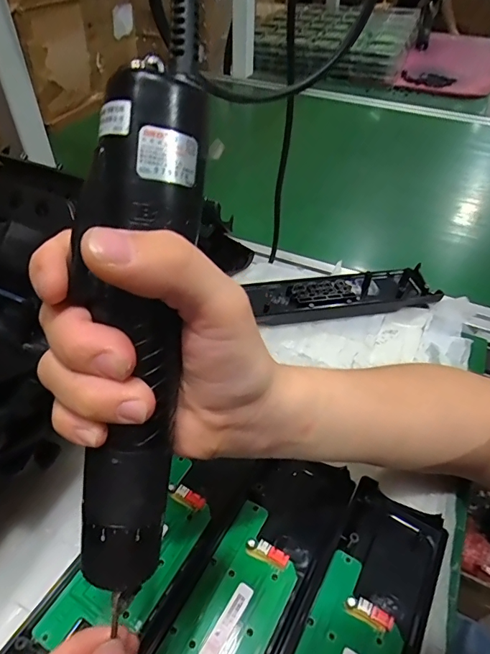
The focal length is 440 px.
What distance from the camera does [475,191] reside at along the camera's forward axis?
72.2 cm

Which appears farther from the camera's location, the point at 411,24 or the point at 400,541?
the point at 411,24

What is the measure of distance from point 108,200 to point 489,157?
0.801 meters

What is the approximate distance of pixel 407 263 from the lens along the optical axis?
1.220m

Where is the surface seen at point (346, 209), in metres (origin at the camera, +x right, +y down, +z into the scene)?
(0.258, -0.298, 1.109)

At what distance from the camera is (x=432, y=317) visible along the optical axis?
1.528 feet

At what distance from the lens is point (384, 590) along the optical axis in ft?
0.937

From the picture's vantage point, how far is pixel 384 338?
1.465 feet

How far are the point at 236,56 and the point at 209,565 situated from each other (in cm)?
111.8

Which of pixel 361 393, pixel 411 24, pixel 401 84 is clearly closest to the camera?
pixel 361 393

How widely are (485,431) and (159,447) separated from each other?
0.223 metres

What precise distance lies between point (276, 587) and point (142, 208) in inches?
9.86

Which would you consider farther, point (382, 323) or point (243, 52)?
point (243, 52)

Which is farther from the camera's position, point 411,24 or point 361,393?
point 411,24

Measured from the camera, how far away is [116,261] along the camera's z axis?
0.131 m

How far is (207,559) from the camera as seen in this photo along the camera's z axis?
29.0 cm

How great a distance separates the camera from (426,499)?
0.334m

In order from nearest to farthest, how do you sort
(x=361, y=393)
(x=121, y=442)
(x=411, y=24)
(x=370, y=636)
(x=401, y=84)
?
(x=121, y=442) → (x=361, y=393) → (x=370, y=636) → (x=401, y=84) → (x=411, y=24)

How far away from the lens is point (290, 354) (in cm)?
43.1

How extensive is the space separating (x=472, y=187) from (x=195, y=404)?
71.4 centimetres

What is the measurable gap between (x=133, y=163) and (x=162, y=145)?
0.037 feet

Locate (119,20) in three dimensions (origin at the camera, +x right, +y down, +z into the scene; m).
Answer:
(-0.374, -0.915, 1.305)

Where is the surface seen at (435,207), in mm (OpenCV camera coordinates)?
(366, -231, 843)
